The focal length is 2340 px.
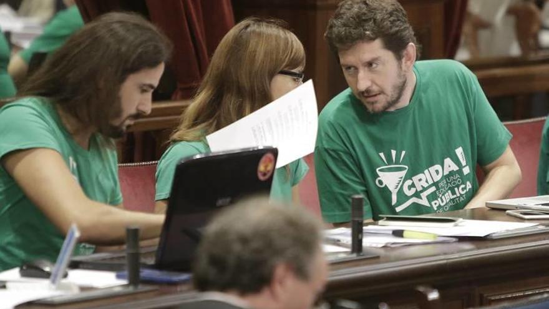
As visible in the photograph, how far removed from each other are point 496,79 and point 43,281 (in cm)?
707

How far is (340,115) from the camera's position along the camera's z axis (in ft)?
26.0

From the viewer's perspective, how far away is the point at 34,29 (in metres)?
10.3

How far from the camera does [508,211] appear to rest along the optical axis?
23.8 ft

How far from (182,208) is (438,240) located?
4.00ft

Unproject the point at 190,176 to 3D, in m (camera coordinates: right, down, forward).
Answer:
(-0.19, 0.05, 5.29)

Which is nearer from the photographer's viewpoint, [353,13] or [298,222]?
[298,222]

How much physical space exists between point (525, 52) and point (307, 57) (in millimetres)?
3435

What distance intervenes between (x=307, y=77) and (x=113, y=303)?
5.43m

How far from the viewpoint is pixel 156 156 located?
995cm

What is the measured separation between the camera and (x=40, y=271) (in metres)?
5.49

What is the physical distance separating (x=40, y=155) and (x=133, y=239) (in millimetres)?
786

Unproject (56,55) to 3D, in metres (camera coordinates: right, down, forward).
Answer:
(-0.58, -0.26, 6.21)

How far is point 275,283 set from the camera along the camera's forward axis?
3781 mm

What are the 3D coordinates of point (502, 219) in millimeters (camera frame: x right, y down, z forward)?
(689, 196, 7086)

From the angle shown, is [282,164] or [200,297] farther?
[282,164]

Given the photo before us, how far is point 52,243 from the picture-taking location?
620 centimetres

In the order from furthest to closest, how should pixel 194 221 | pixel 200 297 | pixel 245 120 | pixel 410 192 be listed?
pixel 410 192
pixel 245 120
pixel 194 221
pixel 200 297

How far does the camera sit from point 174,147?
6.89 metres

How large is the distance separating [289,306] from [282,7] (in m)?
6.68

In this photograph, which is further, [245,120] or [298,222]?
[245,120]

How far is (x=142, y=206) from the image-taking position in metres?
8.11

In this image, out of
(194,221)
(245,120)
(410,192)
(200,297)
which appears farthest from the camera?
(410,192)
